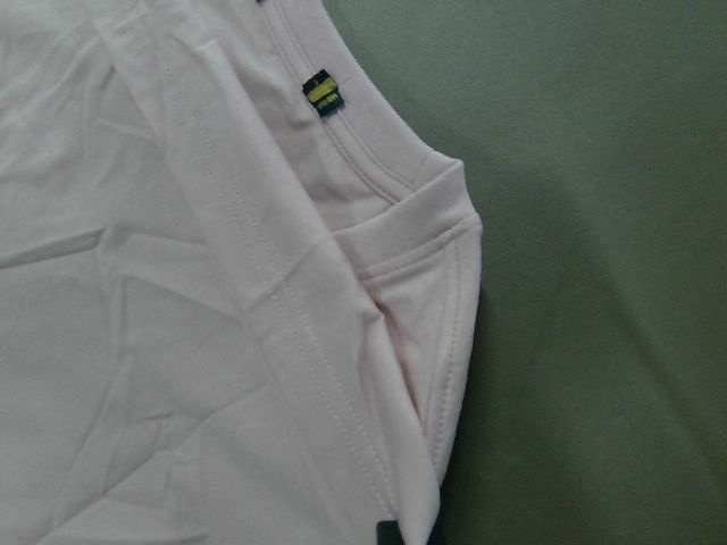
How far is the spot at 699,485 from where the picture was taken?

18.8cm.

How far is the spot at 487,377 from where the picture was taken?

20.0cm.

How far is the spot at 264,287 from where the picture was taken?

20.7cm.

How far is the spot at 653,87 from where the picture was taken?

19.2cm.

